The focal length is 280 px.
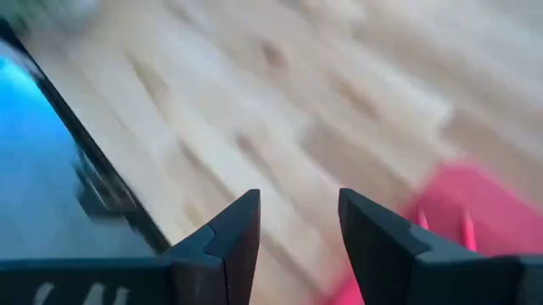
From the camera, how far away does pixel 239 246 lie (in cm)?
7.0

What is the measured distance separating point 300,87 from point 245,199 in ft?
0.796

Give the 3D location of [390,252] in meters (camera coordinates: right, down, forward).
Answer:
(0.028, 0.024, 0.067)

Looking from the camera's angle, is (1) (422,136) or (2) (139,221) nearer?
(1) (422,136)

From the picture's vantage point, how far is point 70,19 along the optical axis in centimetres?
45.7

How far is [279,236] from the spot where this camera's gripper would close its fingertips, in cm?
18.9

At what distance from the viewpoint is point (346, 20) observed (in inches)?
12.57

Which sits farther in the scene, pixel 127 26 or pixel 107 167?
pixel 127 26

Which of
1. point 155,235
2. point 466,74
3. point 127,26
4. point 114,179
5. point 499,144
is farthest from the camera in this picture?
point 127,26

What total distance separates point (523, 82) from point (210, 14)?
366 mm

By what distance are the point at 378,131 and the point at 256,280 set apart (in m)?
0.197

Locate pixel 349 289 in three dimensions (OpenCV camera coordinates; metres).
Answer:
(0.067, 0.128, 0.257)

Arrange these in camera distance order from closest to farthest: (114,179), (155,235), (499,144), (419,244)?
(419,244) < (499,144) < (155,235) < (114,179)

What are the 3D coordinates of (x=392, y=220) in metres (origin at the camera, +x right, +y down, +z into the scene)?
(0.032, 0.019, 0.077)

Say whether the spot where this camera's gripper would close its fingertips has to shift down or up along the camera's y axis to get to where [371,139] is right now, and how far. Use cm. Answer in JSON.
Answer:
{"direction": "up", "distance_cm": 3.3}

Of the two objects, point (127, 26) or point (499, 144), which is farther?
point (127, 26)

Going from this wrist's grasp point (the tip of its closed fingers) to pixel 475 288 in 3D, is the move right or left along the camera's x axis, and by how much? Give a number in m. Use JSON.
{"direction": "right", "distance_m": 0.021}

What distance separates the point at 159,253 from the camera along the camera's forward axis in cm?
31.7

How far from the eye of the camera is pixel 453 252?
0.197 ft

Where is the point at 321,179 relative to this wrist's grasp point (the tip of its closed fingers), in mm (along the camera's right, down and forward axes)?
(35, 9, 178)

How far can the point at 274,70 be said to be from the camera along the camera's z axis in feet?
1.084

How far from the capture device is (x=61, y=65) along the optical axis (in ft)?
1.443

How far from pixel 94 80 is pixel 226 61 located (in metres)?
0.219

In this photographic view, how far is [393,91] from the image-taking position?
28.7 cm

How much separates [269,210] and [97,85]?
329 millimetres

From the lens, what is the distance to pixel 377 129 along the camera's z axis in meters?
0.283
